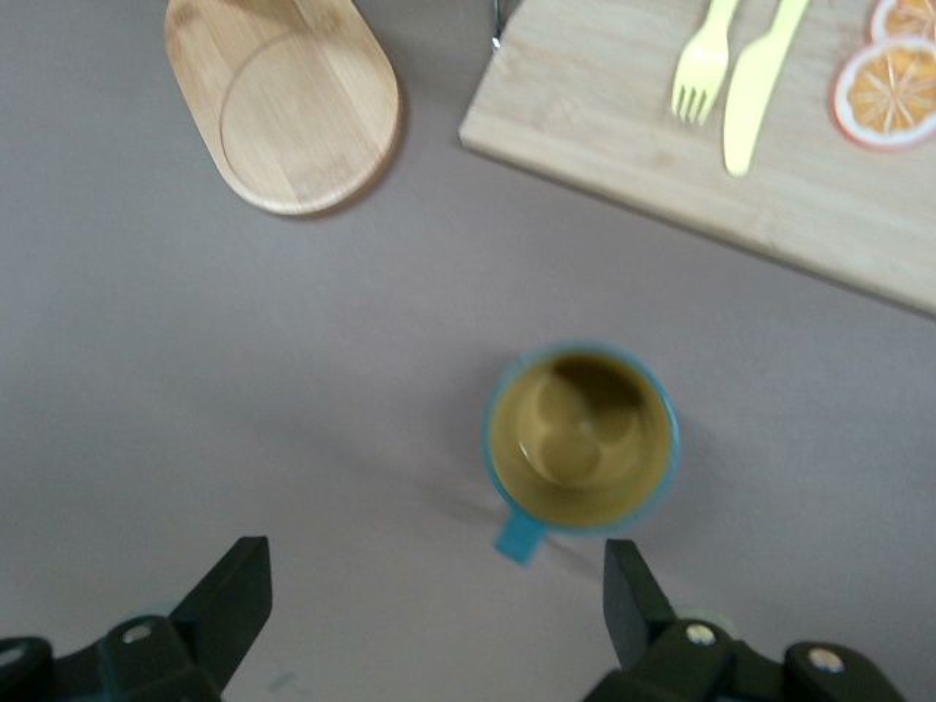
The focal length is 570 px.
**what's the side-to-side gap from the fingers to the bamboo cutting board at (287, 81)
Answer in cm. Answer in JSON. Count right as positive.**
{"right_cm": -11.5}

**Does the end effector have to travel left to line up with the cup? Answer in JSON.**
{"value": false}

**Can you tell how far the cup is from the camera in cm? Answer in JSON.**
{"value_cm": 28.3}

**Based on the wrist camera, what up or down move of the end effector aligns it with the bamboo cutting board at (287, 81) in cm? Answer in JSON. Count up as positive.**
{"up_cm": 22.9}

